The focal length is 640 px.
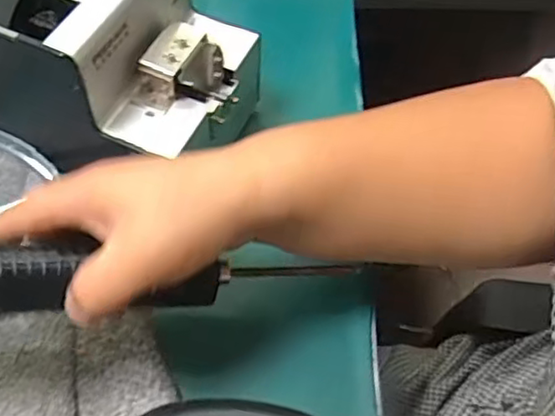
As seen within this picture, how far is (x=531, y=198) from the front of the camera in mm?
357

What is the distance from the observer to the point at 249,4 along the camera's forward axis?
0.579 meters

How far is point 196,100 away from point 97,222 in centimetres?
13.6

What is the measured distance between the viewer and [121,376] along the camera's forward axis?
15.32 inches

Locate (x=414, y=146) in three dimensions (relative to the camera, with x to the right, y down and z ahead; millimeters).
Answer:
(70, -33, 336)

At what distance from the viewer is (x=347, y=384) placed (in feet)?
1.297

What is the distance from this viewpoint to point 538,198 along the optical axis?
358 millimetres

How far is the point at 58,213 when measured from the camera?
0.300m

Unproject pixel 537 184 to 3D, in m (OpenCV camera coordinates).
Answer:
(0.136, -0.015, 0.355)

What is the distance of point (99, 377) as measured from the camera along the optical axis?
0.389 meters

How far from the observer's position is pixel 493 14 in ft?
2.186

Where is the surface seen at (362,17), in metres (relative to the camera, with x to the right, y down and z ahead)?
(0.091, -0.206, 0.678)

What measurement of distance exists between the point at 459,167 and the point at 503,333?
0.279 m

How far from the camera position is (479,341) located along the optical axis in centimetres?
59.1
